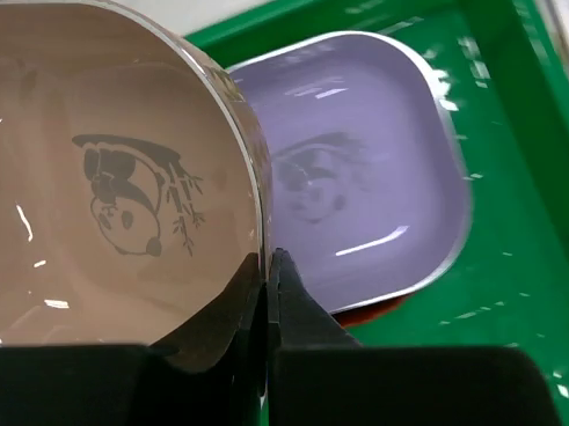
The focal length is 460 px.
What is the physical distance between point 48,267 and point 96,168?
0.157 feet

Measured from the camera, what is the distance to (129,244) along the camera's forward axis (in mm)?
187

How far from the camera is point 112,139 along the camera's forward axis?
0.572 ft

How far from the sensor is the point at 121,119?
0.170 meters

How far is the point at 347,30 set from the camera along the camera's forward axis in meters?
0.283

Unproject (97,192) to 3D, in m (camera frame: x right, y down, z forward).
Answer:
(-0.075, -0.008, 0.184)

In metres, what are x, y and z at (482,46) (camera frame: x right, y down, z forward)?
(0.127, -0.106, 0.288)

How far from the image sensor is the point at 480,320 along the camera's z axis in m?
0.289

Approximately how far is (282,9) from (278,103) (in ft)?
0.186

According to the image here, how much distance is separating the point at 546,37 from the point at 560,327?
0.569 feet

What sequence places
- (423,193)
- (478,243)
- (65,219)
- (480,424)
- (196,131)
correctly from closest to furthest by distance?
(480,424), (196,131), (65,219), (423,193), (478,243)

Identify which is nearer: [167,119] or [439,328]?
[167,119]

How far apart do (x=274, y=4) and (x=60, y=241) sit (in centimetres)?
16.6

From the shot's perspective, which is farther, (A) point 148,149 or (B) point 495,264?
(B) point 495,264

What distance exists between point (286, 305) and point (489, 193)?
235 mm

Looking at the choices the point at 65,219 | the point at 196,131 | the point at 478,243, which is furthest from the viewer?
the point at 478,243

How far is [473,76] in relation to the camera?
0.294 metres

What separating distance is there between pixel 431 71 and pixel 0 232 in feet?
0.852

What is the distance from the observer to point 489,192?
11.42 inches

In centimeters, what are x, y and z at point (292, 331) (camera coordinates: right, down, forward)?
(0.1, 2.1, 8.3)

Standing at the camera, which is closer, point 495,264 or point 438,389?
point 438,389

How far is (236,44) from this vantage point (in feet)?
0.856

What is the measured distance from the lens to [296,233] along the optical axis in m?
0.282
